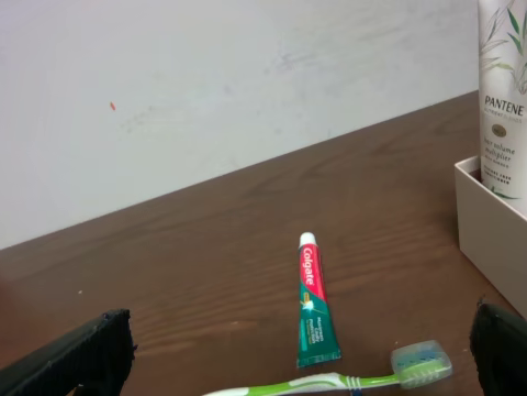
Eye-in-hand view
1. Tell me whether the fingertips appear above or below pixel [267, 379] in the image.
above
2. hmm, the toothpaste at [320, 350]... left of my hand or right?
right
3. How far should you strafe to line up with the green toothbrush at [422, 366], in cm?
8.5 right
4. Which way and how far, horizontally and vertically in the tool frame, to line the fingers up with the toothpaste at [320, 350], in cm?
2.0 right, then 15.3 down
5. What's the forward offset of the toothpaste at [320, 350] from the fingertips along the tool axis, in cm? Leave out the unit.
12.5
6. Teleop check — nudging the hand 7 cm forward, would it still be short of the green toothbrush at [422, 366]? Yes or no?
yes
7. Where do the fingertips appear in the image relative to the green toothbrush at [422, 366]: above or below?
above
